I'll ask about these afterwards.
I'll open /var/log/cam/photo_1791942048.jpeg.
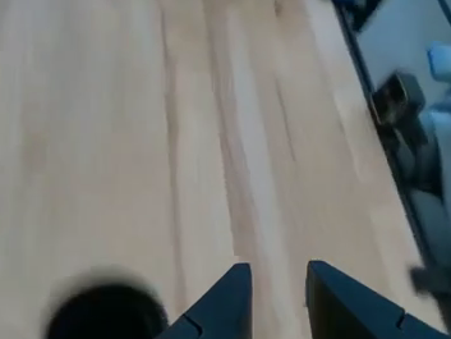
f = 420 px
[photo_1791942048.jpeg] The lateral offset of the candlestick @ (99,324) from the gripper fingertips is 100mm left.
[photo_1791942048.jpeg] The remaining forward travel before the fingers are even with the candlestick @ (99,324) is 129mm.
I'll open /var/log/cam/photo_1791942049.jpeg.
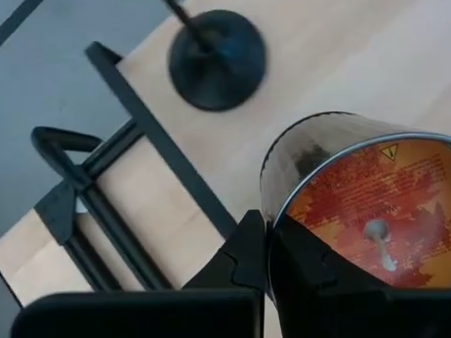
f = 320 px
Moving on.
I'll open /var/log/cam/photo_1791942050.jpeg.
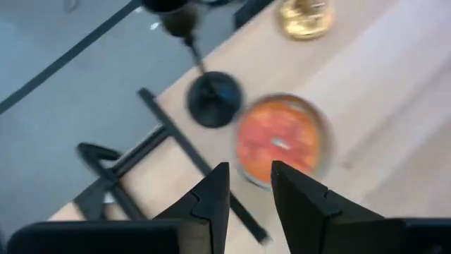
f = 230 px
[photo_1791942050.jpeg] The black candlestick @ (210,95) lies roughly 164mm from the fingertips.
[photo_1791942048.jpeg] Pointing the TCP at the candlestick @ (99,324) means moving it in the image down.
